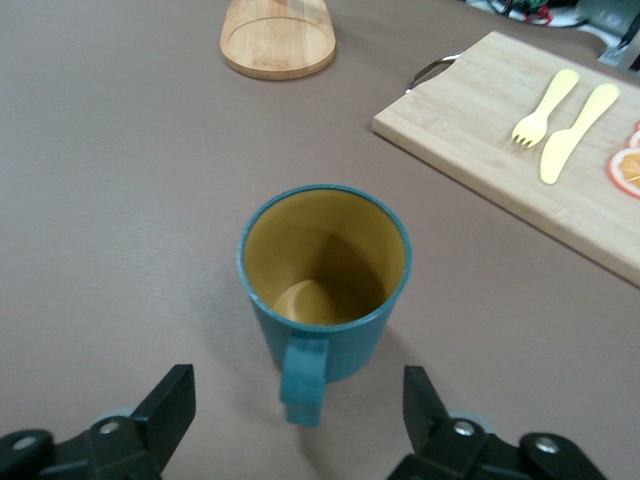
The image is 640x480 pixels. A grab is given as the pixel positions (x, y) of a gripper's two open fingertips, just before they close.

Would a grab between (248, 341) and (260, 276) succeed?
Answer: No

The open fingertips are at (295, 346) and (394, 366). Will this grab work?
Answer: No

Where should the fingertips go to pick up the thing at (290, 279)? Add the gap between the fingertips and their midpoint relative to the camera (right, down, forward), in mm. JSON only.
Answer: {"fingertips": [[263, 358], [420, 285]], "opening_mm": 90, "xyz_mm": [12, 38, 196]}

